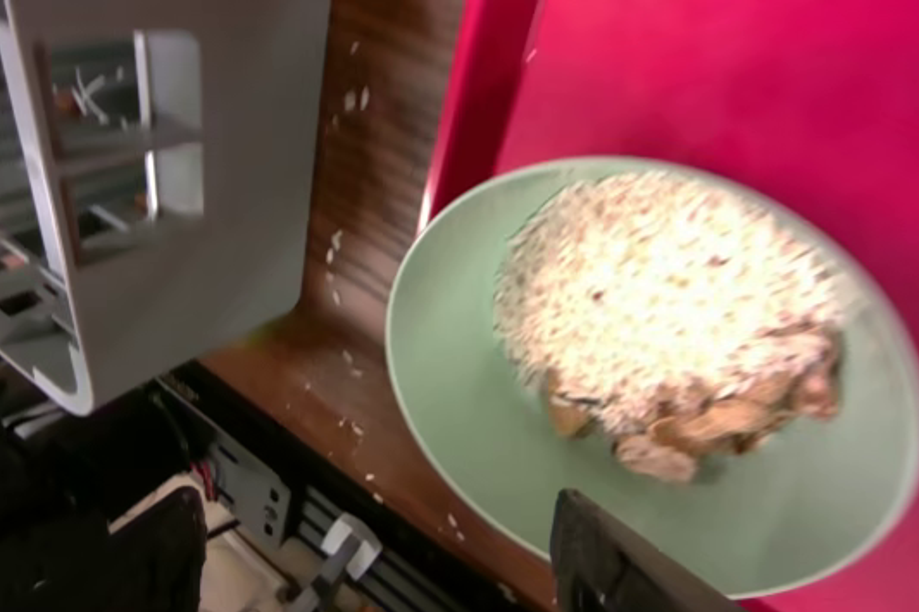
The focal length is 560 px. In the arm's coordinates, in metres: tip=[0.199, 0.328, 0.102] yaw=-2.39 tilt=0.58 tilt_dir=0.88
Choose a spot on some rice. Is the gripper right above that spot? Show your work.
Rice: pixel (656, 274)
Going straight down, the gripper lands at: (568, 284)
Error right in the picture ≈ 0.023 m
Error up in the picture ≈ 0.010 m
Picture right, in the arm's axes = (cos(yaw), sin(yaw)) = (cos(-2.39), sin(-2.39)) = (-0.731, -0.683)
Picture up, in the arm's axes = (-sin(yaw), cos(yaw)) = (0.683, -0.731)
Move = error right · picture right + error up · picture up = 0.023 · (-0.731, -0.683) + 0.010 · (0.683, -0.731) = (-0.010, -0.023) m
Goal = tip + move = (0.199, 0.328) + (-0.010, -0.023) = (0.189, 0.305) m
Length of the move = √((-0.010)² + (-0.023)²) = 0.025 m
Lined up (within 0.02 m)? 0.025 ≥ 0.02, so no
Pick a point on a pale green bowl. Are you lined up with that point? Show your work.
Pale green bowl: pixel (780, 519)
Going straight down, the gripper lands at: (568, 284)
Error right in the picture ≈ 0.070 m
Error up in the picture ≈ -0.051 m
Picture right, in the arm's axes = (cos(yaw), sin(yaw)) = (cos(-2.39), sin(-2.39)) = (-0.731, -0.683)
Picture up, in the arm's axes = (-sin(yaw), cos(yaw)) = (0.683, -0.731)
Move = error right · picture right + error up · picture up = 0.070 · (-0.731, -0.683) + (-0.051) · (0.683, -0.731) = (-0.086, -0.011) m
Goal = tip + move = (0.199, 0.328) + (-0.086, -0.011) = (0.113, 0.317) m
Length of the move = √((-0.086)² + (-0.011)²) = 0.087 m
Lined up (within 0.02 m)? 0.087 ≥ 0.02, so no
